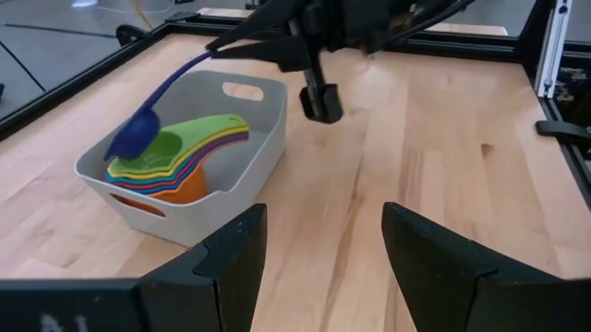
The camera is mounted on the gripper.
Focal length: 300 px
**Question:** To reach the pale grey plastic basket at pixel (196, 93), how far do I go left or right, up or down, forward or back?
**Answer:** The move is 5.4 inches to the left, 0.7 inches up and 11.1 inches forward.

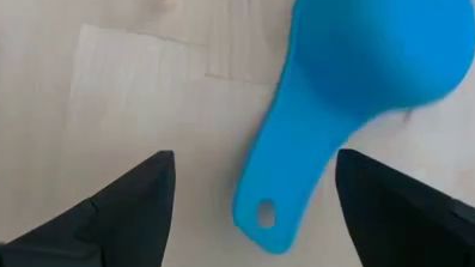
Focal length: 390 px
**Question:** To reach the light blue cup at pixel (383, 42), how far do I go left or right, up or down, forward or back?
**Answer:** The move is 1.8 inches to the right, 1.1 inches up and 1.3 inches forward.

